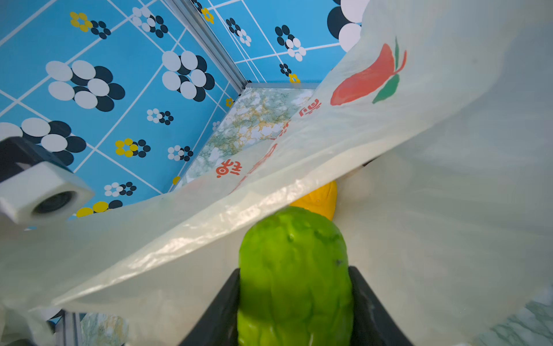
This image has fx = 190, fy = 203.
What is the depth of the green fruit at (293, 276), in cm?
7.9
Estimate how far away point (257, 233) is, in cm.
8.5
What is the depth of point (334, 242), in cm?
8.3
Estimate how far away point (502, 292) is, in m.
0.186
